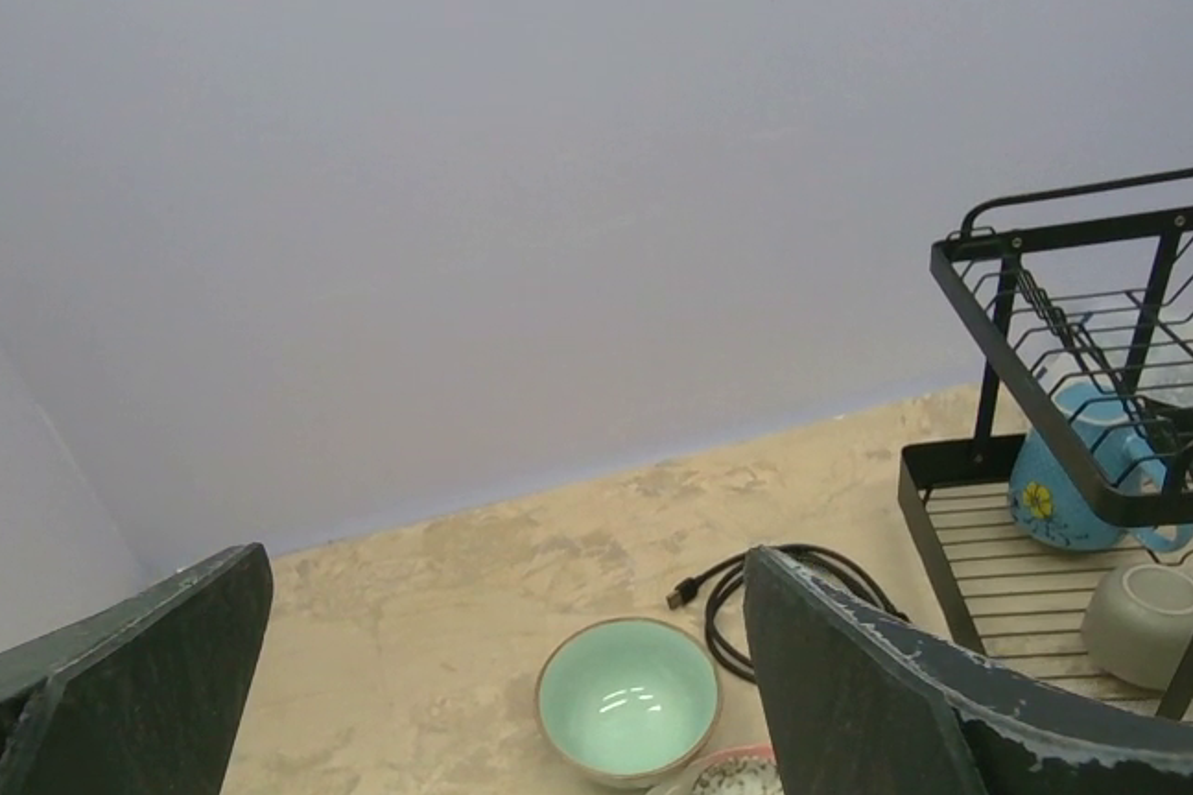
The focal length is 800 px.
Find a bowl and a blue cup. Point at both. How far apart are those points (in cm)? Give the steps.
Bowl: pixel (627, 679), depth ≈ 54.4 cm
Blue cup: pixel (1051, 510), depth ≈ 56.7 cm
Gap in the image plane ≈ 32.8 cm
Depth gap = 56.7 − 54.4 = 2.3 cm
Distance = √(gap in the image plane² + depth gap²) = √(32.8² + 2.3²) = 32.9 cm
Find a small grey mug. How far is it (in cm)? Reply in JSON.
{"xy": [1149, 600], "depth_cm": 47.1}
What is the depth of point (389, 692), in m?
0.62
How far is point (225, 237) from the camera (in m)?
0.64
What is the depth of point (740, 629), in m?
0.60
